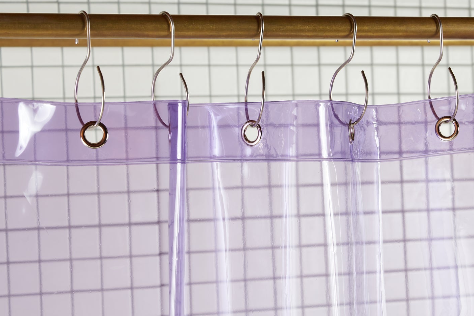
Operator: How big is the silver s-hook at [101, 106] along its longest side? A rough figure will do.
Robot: My estimate is 10 centimeters.
